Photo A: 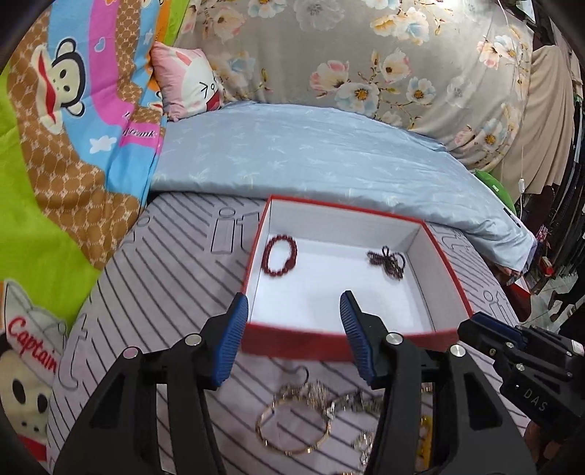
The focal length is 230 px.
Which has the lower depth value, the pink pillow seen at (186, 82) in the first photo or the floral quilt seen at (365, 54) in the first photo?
The pink pillow
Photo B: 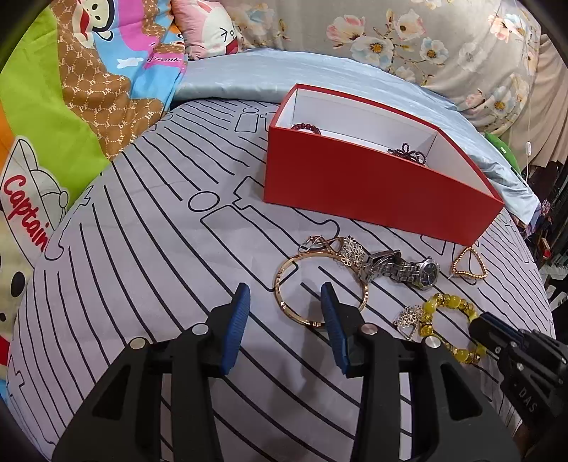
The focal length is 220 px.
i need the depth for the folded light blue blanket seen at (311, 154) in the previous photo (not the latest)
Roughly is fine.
20 inches
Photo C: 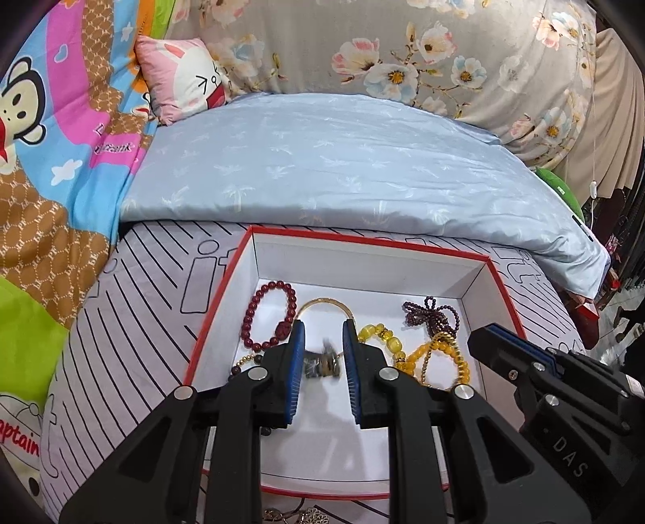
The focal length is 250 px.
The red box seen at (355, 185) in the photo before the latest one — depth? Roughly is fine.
6 inches
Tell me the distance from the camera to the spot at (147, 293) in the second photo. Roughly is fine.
4 inches
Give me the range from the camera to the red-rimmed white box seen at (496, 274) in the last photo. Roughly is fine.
7 inches
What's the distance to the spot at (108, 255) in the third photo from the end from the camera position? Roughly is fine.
11 inches
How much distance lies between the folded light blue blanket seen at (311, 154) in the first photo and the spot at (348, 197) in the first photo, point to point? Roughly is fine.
7 inches
